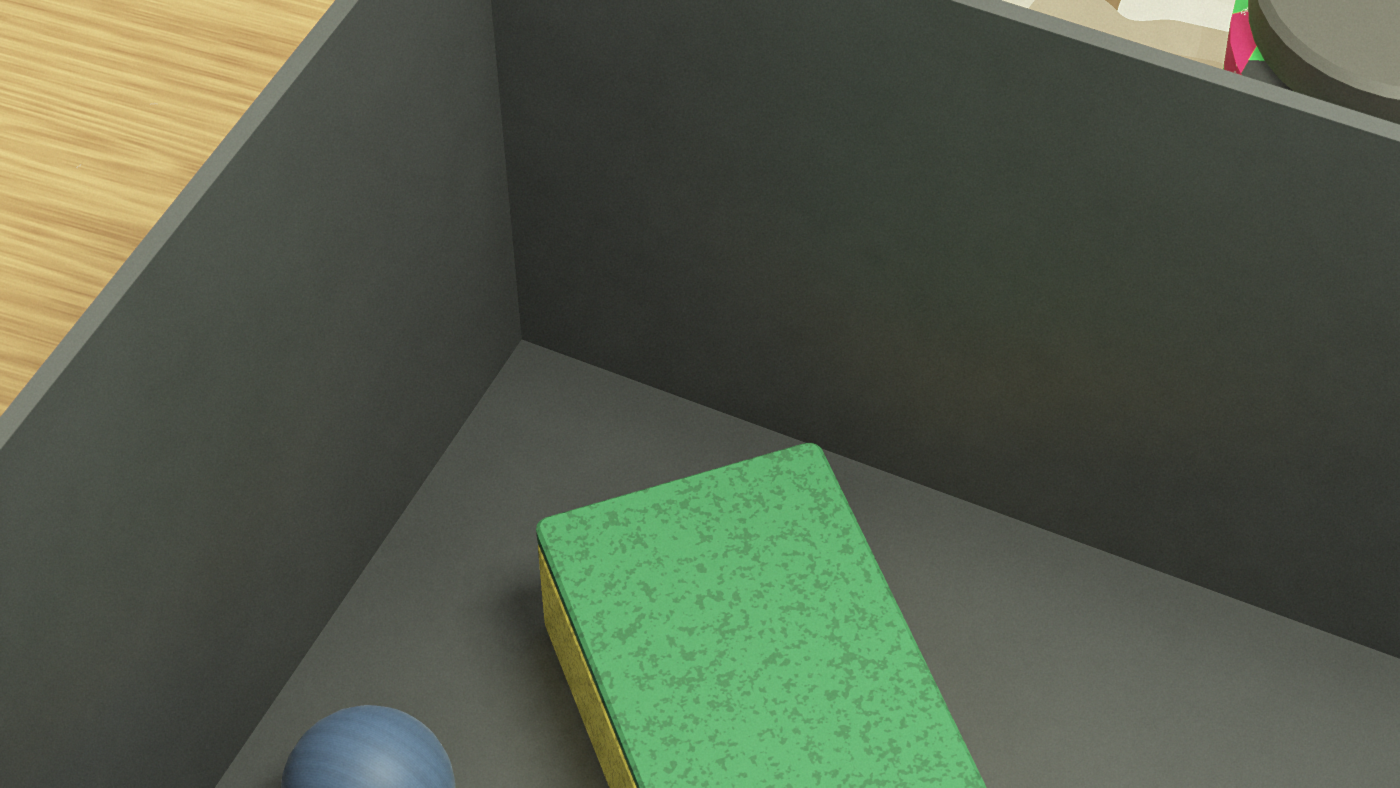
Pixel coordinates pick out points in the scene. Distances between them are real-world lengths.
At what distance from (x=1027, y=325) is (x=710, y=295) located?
0.09 meters

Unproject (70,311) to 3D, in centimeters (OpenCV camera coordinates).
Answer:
(-16.8, -2.2, 86.0)

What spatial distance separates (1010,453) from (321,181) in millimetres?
191

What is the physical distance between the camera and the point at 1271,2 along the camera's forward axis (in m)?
0.73

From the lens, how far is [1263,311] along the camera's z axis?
0.71 meters

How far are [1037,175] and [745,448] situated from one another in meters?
0.14

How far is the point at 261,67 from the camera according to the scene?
0.92m

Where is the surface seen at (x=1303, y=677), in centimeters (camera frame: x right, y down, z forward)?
(14.5, 6.8, 77.4)

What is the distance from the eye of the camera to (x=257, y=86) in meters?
0.91

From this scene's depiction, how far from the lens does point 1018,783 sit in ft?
2.48

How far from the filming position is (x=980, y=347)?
764mm

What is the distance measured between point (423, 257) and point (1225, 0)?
1378 millimetres

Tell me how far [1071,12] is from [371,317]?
4.486 ft

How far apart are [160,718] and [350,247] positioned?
114 millimetres

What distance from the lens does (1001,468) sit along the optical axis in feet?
2.60

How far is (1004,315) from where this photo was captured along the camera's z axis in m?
0.75

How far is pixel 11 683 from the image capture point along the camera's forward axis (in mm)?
646

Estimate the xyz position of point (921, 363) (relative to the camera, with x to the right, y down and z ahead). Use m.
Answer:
(0.054, -0.007, 0.778)
